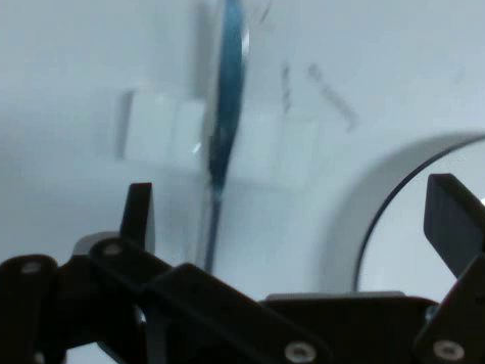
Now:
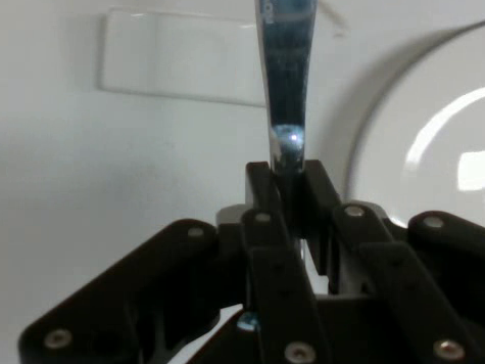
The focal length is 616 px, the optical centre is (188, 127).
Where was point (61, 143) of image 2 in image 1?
[81, 207]
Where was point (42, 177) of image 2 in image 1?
[61, 238]
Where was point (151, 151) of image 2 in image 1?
[165, 222]
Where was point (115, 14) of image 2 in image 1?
[141, 96]
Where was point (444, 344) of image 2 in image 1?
on the gripper
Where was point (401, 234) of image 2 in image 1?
on the gripper
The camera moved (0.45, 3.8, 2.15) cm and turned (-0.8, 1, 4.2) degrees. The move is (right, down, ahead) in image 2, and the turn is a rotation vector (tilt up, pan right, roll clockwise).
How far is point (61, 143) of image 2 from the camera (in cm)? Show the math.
Same point in image 1: (81, 207)
Lens distortion: small
Without the rotation = (81, 207) rotated by (0.8, -1, -4.2) degrees = (76, 207)
Parallax in y = 207 − 143 = 64 px
Pixels from centre = 207 − 127 = 80 px
Depth = (focal length × move down − pixels from centre × move ahead) / parallax = (616 × 3.8 − 80 × 2.15) / 64 = (2340.8 − 172) / 64 = 2168.8 / 64 = 33.9 cm
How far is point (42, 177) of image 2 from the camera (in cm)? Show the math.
Same point in image 1: (61, 238)
Lens distortion: small
Without the rotation = (61, 238) rotated by (0.8, -1, -4.2) degrees = (58, 239)
Parallax in y = 239 − 177 = 62 px
Pixels from centre = 239 − 127 = 112 px
Depth = (focal length × move down − pixels from centre × move ahead) / parallax = (616 × 3.8 − 112 × 2.15) / 62 = (2340.8 − 240.8) / 62 = 2100 / 62 = 33.9 cm
